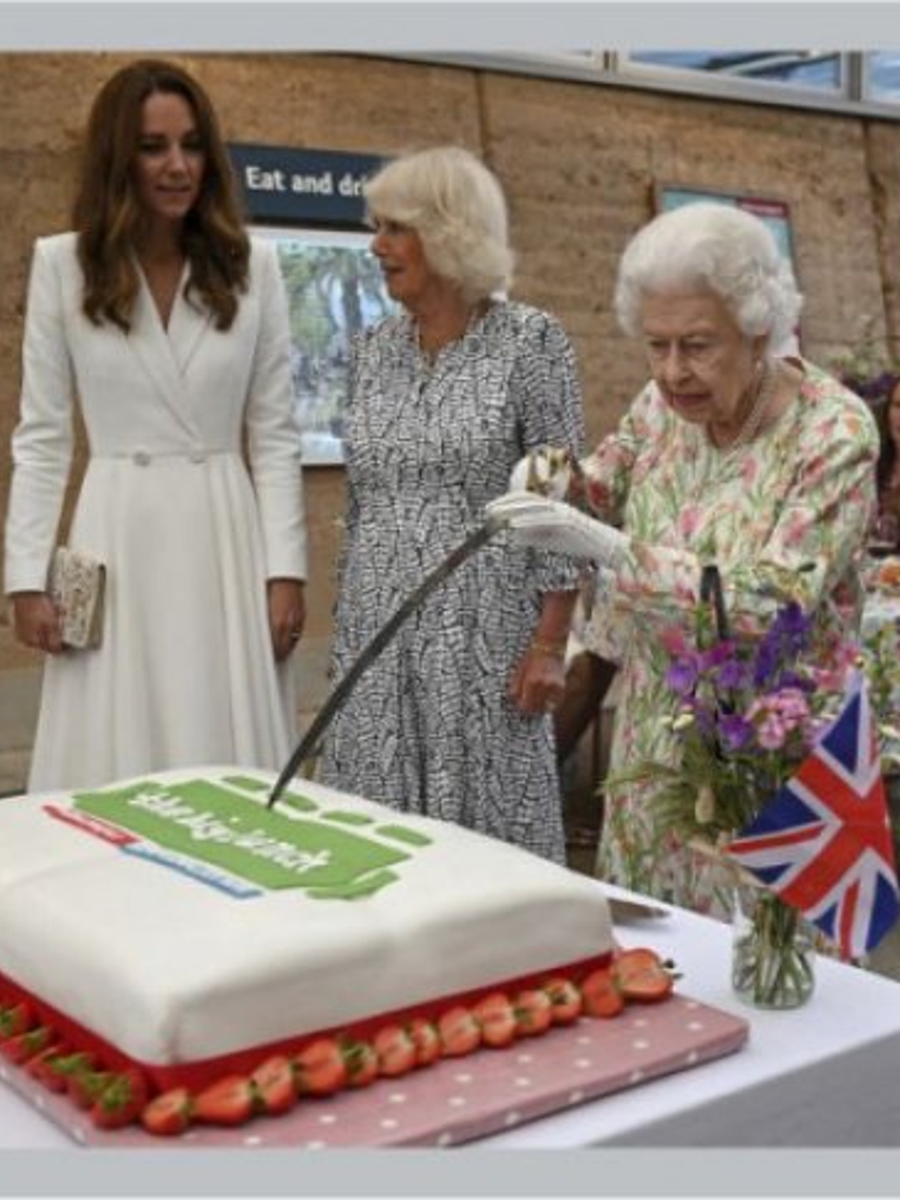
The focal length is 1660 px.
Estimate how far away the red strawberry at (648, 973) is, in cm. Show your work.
Edge pixels: (612, 976), (676, 976)
Actual size ~ 5.3 cm
Size in pixels = 676 - 612 = 64 px
Distance from the camera = focal length * actual size / size in pixels = 1660 * 5.3 / 64 = 137.5 cm
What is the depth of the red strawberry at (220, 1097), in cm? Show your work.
Edge pixels: (193, 1101), (254, 1101)
Actual size ~ 4.1 cm
Size in pixels = 254 - 193 = 61 px
Distance from the camera = focal length * actual size / size in pixels = 1660 * 4.1 / 61 = 111.6 cm
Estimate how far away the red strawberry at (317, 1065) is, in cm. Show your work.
Edge pixels: (320, 1040), (320, 1097)
Actual size ~ 4.0 cm
Size in pixels = 1097 - 1040 = 57 px
Distance from the camera = focal length * actual size / size in pixels = 1660 * 4.0 / 57 = 116.5 cm
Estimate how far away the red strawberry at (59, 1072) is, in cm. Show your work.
Edge pixels: (34, 1066), (91, 1066)
Actual size ~ 4.1 cm
Size in pixels = 91 - 34 = 57 px
Distance from the camera = focal length * actual size / size in pixels = 1660 * 4.1 / 57 = 119.4 cm
